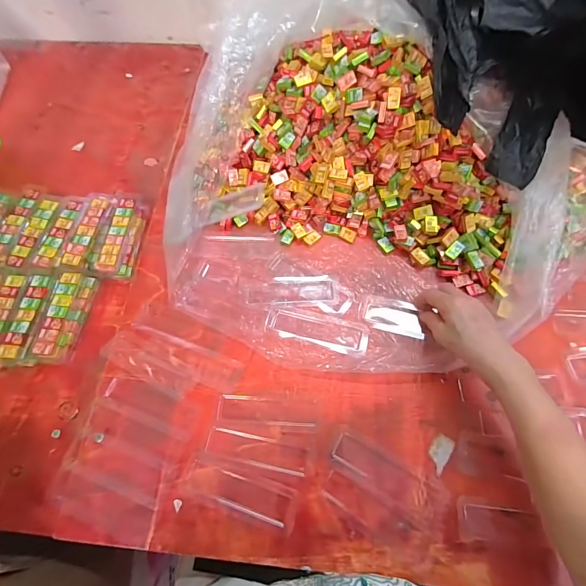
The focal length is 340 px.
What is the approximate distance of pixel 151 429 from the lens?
0.423 m

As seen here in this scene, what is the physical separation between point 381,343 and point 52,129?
2.418 feet

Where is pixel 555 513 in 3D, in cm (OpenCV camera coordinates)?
(24.2, 20.3, 30.9)

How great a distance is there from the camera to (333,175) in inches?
19.09

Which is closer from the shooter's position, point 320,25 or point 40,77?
point 320,25

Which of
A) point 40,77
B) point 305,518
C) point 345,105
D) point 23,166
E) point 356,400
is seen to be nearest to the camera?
point 305,518

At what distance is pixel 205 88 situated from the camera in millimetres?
486

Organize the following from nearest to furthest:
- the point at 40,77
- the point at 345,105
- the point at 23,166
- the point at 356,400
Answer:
1. the point at 356,400
2. the point at 345,105
3. the point at 23,166
4. the point at 40,77

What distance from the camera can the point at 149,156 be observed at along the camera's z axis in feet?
2.055

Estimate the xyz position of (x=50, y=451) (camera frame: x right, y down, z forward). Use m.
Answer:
(-0.305, 0.198, 0.422)

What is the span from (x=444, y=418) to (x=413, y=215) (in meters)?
0.280

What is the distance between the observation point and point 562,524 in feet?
0.993

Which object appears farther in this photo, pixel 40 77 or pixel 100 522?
pixel 40 77

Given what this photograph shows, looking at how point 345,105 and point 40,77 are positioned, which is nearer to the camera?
point 345,105

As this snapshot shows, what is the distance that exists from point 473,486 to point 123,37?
3.628 ft

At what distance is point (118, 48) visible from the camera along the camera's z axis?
0.768 m

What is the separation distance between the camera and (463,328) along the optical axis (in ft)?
1.235

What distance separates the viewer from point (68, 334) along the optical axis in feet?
1.532

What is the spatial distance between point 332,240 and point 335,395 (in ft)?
0.767

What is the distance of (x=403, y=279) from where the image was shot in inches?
19.50

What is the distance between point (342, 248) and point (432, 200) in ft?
0.472

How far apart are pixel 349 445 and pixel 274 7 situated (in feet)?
2.076

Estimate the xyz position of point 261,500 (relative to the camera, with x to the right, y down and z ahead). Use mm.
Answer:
(-37, 242, 392)
